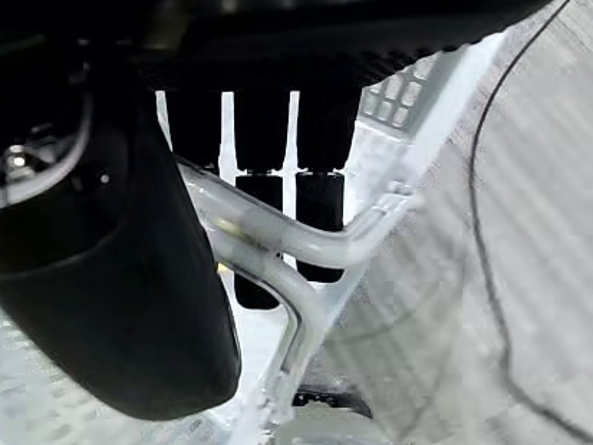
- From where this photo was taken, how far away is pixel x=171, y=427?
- About 0.312 m
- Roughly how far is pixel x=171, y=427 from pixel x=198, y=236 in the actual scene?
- About 0.291 m
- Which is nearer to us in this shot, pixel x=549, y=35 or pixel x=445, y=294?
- Pixel x=445, y=294
